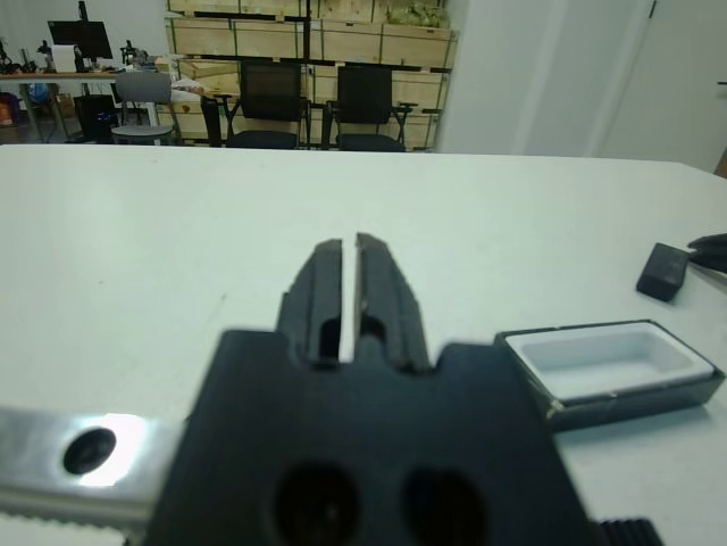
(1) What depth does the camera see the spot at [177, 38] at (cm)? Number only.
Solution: 244.6
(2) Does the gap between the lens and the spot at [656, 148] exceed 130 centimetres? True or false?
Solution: true
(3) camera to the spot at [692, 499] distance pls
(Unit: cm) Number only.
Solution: 13.0
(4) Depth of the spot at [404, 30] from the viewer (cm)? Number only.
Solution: 221.6
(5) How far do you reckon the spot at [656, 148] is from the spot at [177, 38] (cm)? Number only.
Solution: 336.6
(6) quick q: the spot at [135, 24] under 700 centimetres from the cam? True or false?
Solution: true
